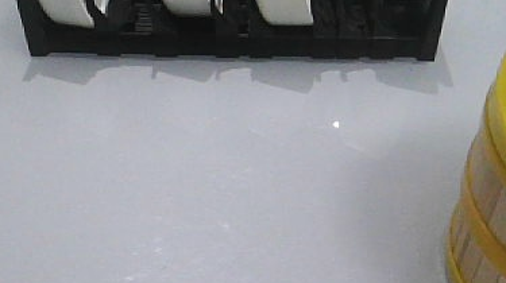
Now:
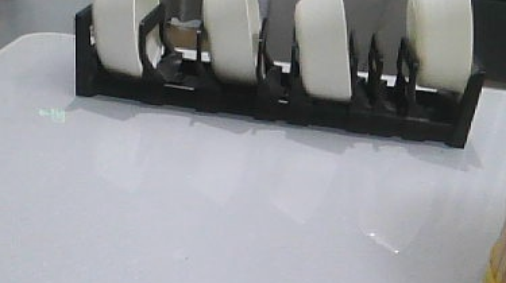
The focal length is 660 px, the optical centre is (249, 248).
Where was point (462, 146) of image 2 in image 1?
[431, 58]
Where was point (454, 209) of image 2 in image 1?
[420, 151]
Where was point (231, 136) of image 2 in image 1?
[195, 87]
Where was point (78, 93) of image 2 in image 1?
[33, 54]
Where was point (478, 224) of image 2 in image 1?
[444, 168]
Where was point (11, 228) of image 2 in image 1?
out of view
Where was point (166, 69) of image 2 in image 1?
[118, 9]
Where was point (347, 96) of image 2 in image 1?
[308, 21]
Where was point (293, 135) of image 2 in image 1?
[258, 73]
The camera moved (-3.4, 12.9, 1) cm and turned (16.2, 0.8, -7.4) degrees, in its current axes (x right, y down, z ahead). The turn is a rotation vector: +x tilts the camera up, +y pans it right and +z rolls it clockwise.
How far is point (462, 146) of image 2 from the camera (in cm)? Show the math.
Same point in image 1: (431, 58)
Lens distortion: small
Without the rotation = (431, 58) rotated by (-16.2, -0.8, 7.4) degrees = (425, 273)
Parallax in y = 273 − 146 = 127 px
Pixels from centre = 273 − 248 = 25 px
Depth = (focal length × move down − pixels from centre × move ahead) / parallax = (660 × 12.9 − 25 × 1) / 127 = (8514 − 25) / 127 = 8489 / 127 = 66.8 cm
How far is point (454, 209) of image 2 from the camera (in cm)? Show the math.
Same point in image 1: (420, 151)
Lens distortion: small
Without the rotation = (420, 151) rotated by (-16.2, -0.8, 7.4) degrees = (410, 361)
Parallax in y = 361 − 209 = 152 px
Pixels from centre = 361 − 248 = 113 px
Depth = (focal length × move down − pixels from centre × move ahead) / parallax = (660 × 12.9 − 113 × 1) / 152 = (8514 − 113) / 152 = 8401 / 152 = 55.3 cm
